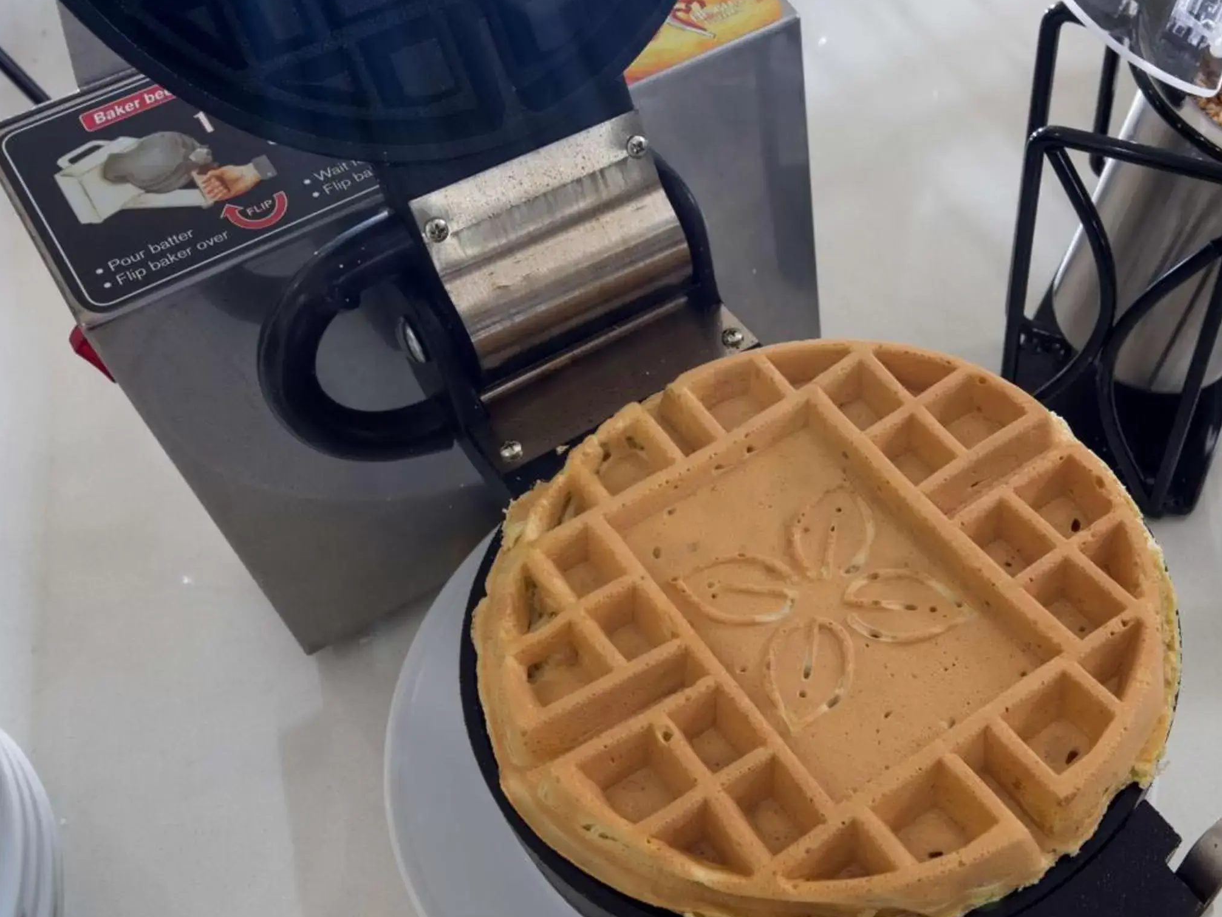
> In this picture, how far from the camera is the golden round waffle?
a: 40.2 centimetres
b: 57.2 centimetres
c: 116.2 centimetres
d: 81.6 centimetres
a: 40.2 centimetres
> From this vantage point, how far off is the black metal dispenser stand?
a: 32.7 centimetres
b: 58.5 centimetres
b: 58.5 centimetres
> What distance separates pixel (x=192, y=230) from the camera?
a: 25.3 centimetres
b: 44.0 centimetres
b: 44.0 centimetres
